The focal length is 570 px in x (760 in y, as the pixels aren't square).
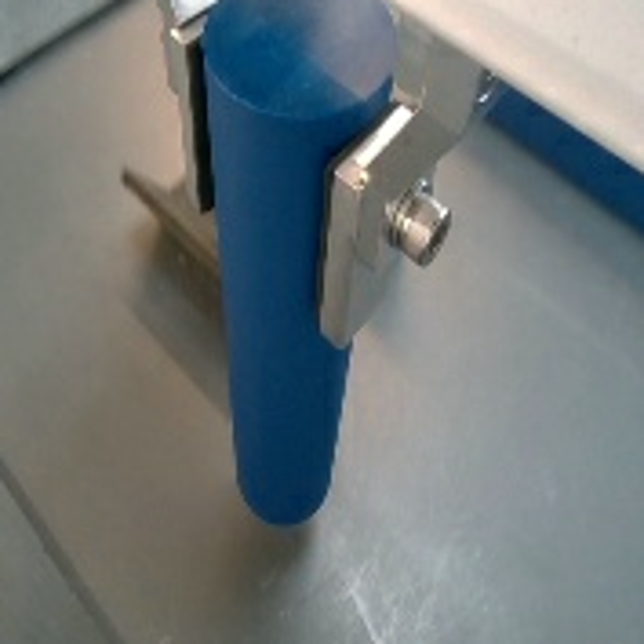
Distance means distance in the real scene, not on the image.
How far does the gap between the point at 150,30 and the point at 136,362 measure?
0.225 meters

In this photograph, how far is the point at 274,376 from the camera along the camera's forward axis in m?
0.162

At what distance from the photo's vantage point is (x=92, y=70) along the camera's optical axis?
394 mm

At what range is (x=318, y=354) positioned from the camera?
159 mm

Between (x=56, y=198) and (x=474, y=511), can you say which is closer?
(x=474, y=511)

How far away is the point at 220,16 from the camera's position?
0.120 m

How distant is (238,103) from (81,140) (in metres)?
0.296

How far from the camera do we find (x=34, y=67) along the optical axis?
1.287 ft

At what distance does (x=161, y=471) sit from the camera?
263 mm

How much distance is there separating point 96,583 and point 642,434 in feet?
0.866

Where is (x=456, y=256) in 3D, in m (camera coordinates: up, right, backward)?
(0.028, 0.076, -0.338)

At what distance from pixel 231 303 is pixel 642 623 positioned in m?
0.211

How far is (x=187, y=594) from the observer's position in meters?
0.238

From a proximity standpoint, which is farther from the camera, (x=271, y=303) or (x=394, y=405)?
(x=394, y=405)

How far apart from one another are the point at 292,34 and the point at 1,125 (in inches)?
12.85

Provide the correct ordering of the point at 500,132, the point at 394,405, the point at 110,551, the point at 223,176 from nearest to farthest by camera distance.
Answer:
the point at 223,176
the point at 110,551
the point at 394,405
the point at 500,132

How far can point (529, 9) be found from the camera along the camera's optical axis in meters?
0.072

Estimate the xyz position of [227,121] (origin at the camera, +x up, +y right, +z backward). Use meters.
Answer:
(0.030, -0.019, -0.114)

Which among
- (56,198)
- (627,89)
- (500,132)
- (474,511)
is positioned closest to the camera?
(627,89)

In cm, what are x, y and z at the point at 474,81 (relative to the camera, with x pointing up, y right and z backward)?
(2.9, 2.4, -9.5)

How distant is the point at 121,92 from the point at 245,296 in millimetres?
291

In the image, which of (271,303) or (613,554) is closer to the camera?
(271,303)

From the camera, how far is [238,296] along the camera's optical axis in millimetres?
147
